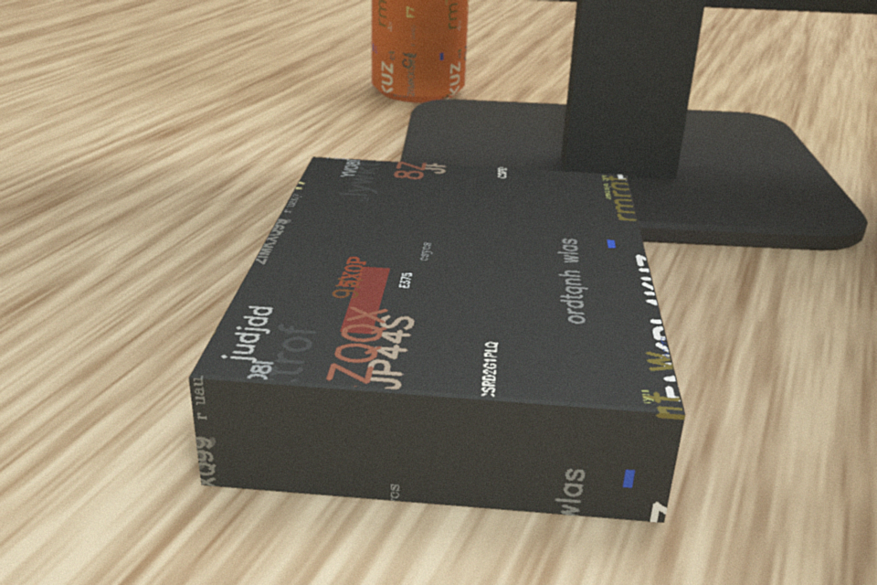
Which of the surface at (358, 192) and the monitor at pixel (642, 132) is the camera farther from? monitor at pixel (642, 132)
How far off is the surface at (768, 168) from whoever took this picture? Report lengths in cm. Leave out the unit. 48
Please compare the box at pixel (447, 346) and the surface at (718, 402) and say which is nearer to the camera. box at pixel (447, 346)
What's the depth of the surface at (248, 471) in this frame? Report lengths in cm. Leave out the unit. 26
Need depth of the surface at (709, 159) from the camera. Report lengths in cm. Leave out the unit. 49
Which of the two, the surface at (680, 328) or the surface at (334, 375), is further from the camera? surface at (680, 328)
Give an estimate of the distance between the box at pixel (447, 346) and the surface at (358, 192). Report lengths in cm. Leave out the unit. 11
